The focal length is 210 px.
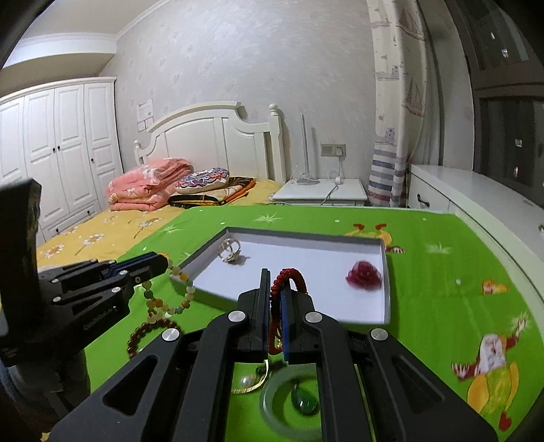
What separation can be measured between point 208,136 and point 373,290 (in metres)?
1.613

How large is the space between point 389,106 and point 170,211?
1.414 meters

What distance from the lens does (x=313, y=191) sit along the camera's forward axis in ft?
3.882

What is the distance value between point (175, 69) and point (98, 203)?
1.614 metres

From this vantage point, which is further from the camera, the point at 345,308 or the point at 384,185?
the point at 384,185

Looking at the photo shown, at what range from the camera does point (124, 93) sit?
5.103ft

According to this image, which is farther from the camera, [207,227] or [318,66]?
[318,66]

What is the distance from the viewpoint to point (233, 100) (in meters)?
1.355

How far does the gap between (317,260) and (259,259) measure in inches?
3.70

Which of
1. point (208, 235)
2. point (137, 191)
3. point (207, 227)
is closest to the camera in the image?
point (208, 235)

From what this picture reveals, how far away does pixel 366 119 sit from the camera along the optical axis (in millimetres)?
1162

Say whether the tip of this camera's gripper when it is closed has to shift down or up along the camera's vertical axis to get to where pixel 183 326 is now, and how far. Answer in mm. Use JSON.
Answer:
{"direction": "down", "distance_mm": 93}

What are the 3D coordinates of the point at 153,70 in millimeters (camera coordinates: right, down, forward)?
(-1171, -1499, 1375)

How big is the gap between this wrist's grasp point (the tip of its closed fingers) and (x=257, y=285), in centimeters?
16.6

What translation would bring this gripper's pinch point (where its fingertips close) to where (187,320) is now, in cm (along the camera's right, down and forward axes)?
(-11.3, 8.7, 10.7)

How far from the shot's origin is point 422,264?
271mm

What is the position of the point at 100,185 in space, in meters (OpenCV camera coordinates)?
(-1.926, -0.441, 1.719)

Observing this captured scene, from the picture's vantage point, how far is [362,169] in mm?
1319

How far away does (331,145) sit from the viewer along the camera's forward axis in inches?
51.74

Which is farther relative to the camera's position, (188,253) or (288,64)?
(288,64)

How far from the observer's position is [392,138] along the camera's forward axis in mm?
894

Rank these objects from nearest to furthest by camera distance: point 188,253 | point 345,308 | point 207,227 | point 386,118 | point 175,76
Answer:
point 345,308
point 188,253
point 207,227
point 386,118
point 175,76

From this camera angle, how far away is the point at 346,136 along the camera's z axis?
1255mm

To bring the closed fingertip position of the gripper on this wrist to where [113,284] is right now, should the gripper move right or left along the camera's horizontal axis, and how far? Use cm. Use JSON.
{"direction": "left", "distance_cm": 11.4}

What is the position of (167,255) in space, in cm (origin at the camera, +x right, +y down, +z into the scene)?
(-21.8, 6.3, 39.0)

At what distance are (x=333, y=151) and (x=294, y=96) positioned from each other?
47.0cm

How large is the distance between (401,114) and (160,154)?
1.910 meters
